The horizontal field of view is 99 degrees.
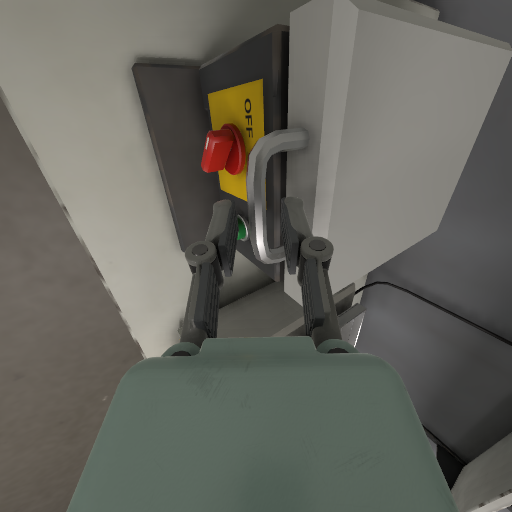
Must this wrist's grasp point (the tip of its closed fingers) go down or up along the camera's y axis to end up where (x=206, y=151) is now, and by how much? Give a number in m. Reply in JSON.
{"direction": "up", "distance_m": 0.073}

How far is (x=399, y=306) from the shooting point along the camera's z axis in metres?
0.671

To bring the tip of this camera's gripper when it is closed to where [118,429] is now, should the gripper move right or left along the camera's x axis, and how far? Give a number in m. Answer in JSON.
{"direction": "left", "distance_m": 0.030}

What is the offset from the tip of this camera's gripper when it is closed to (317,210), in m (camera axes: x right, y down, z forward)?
(0.041, -0.014, 0.017)

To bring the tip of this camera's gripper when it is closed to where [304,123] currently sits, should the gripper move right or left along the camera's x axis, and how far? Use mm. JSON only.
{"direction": "right", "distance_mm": 28}

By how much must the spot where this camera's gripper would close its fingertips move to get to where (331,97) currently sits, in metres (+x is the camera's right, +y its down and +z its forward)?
(0.039, -0.068, -0.017)

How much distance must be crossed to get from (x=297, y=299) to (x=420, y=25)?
201mm

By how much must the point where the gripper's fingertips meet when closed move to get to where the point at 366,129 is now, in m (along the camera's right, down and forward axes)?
(0.067, -0.061, 0.001)

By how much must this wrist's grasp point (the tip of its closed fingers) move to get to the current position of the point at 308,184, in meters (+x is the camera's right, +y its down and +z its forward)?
(0.034, -0.031, 0.014)

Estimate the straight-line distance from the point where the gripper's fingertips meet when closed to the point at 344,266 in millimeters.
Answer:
102

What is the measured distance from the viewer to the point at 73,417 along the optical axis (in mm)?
1332

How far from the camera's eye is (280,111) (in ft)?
0.502

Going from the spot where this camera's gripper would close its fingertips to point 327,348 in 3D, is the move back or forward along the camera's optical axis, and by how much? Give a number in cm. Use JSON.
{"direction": "back", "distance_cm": 6.8}

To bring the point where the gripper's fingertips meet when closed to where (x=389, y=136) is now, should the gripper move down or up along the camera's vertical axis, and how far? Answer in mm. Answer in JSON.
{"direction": "up", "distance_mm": 66}

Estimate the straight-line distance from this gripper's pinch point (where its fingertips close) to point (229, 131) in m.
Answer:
0.102

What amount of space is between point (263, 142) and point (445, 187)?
0.252 m

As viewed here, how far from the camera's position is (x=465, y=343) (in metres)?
0.554

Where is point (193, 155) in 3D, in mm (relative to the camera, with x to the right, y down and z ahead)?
(-72, -116, 253)

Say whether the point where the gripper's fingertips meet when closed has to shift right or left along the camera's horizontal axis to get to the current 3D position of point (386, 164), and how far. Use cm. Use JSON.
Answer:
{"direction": "right", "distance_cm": 9.7}
